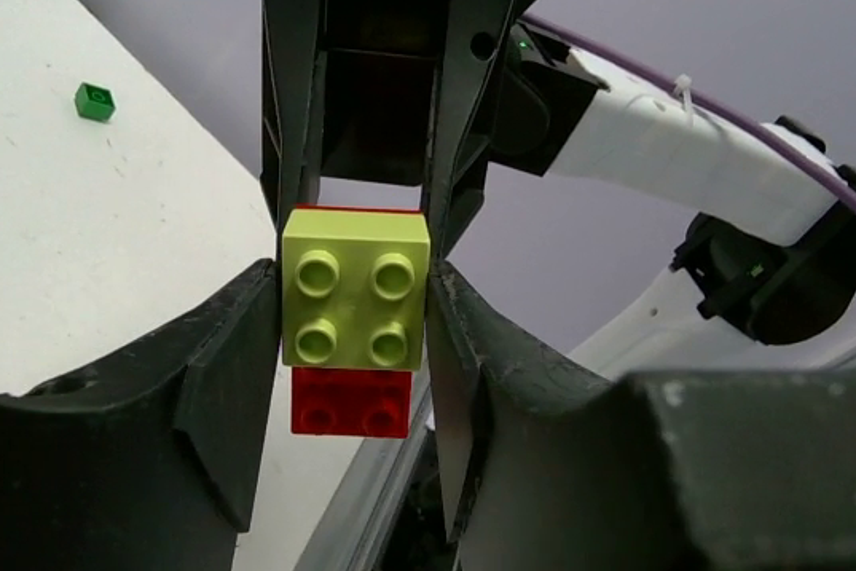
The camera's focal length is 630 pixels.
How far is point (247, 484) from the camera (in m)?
0.11
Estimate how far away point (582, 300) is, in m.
0.79
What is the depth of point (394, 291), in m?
0.14
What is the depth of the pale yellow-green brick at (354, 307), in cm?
14.3
